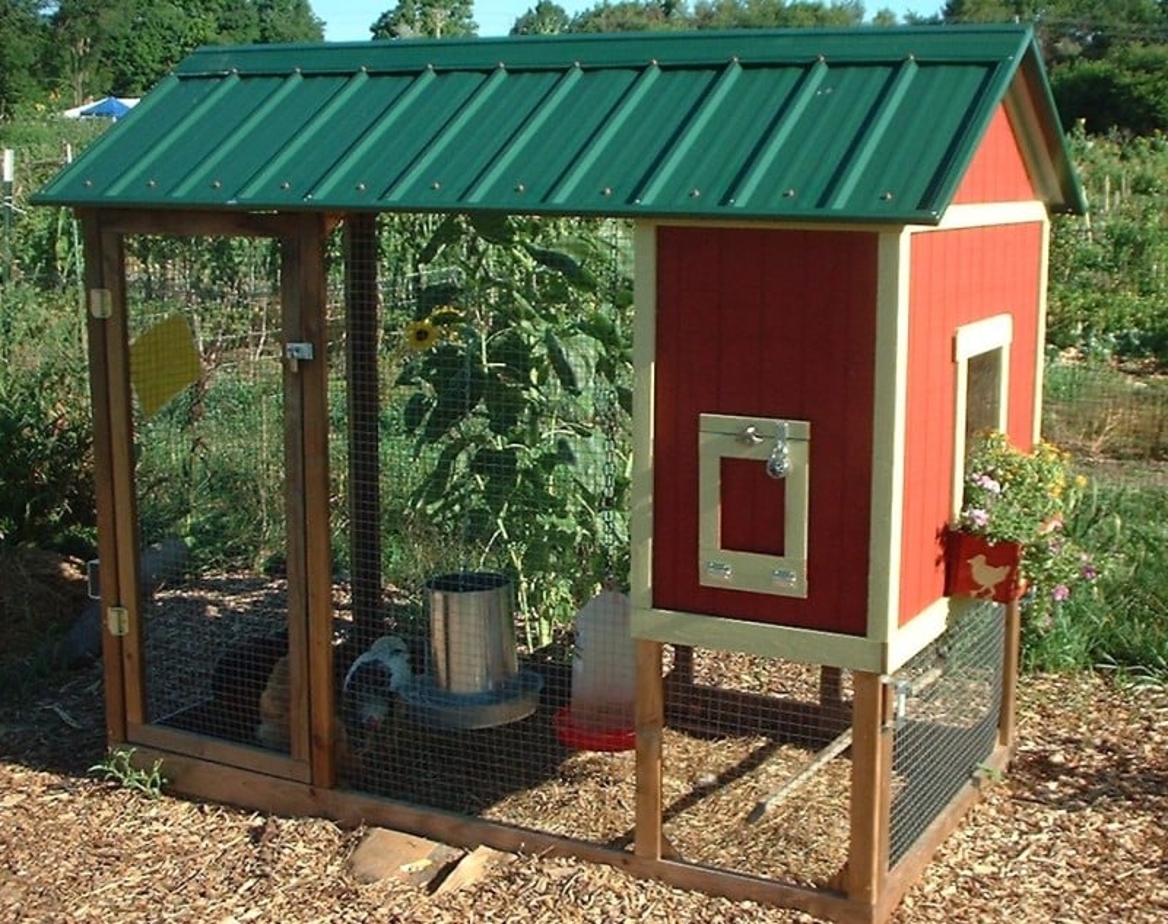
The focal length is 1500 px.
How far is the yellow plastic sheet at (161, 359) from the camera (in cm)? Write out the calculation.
Edge pixels: (162, 320), (161, 409)
Real span ≈ 28.2 cm
Span in the image = sqrt((162 - 161)^2 + (409 - 320)^2) = 89 px
Depth = focal length * real span / span in the image = 1500 * 28.2 / 89 = 475.3 cm
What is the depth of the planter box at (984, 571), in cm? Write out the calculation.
Edge pixels: (945, 566), (1021, 567)
Real span ≈ 19.8 cm
Span in the image = sqrt((1021 - 945)^2 + (567 - 566)^2) = 76 px
Depth = focal length * real span / span in the image = 1500 * 19.8 / 76 = 390.8 cm
